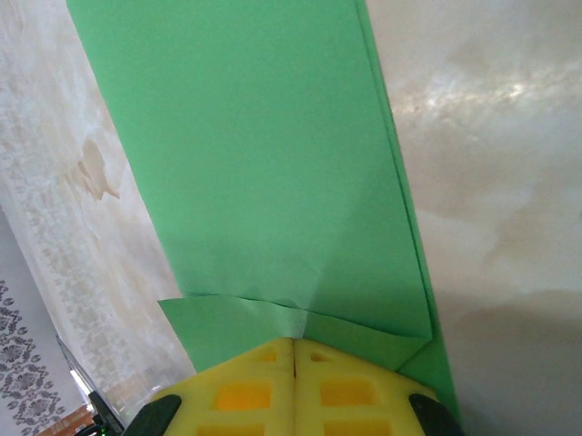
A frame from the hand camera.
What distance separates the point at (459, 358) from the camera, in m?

0.060 meters

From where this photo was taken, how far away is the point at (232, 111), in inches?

3.1 inches

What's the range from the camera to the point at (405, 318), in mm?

65 millimeters

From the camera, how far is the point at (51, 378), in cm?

65.9 centimeters

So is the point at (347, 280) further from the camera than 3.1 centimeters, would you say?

yes

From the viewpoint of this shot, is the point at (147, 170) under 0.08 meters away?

no

